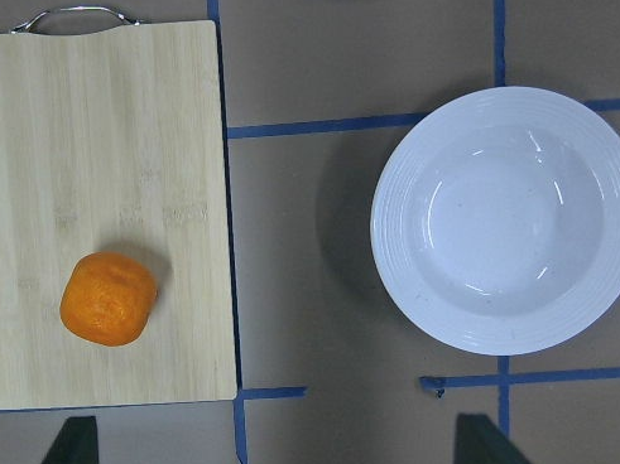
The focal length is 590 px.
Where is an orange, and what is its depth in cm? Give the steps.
Pixel: (107, 299)
Opposite edges: (91, 341), (127, 256)
Apparent size = sqrt((127 - 91)^2 + (341 - 256)^2) = 92 px
Actual size: about 7.2 cm
Distance = focal length * actual size / apparent size = 590 * 7.2 / 92 = 46.2 cm
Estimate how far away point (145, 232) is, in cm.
51.4
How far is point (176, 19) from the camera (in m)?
0.498
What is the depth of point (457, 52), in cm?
49.6
